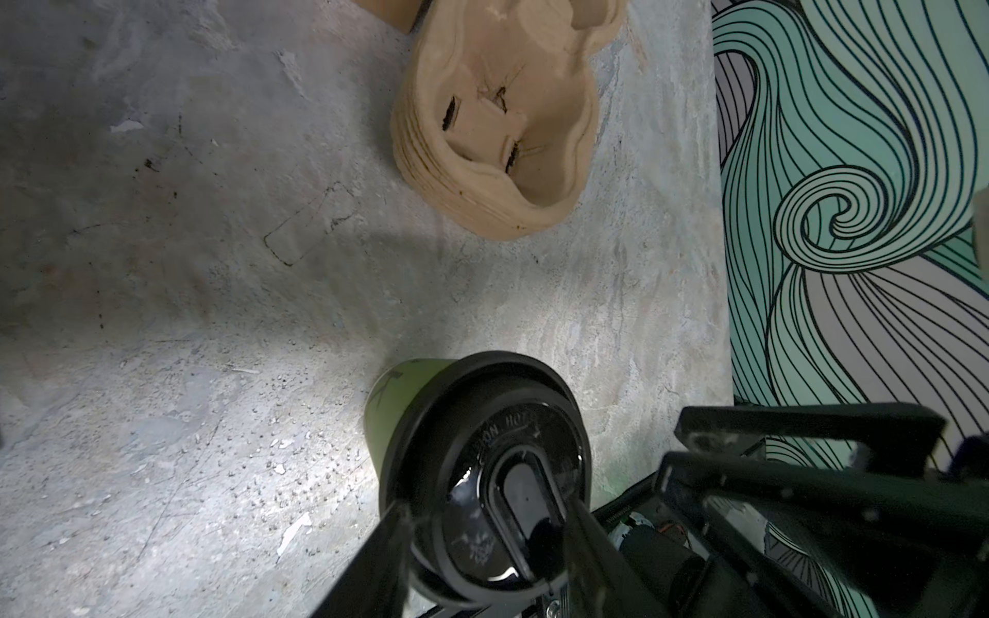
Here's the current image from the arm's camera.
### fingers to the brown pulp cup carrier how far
216 millimetres

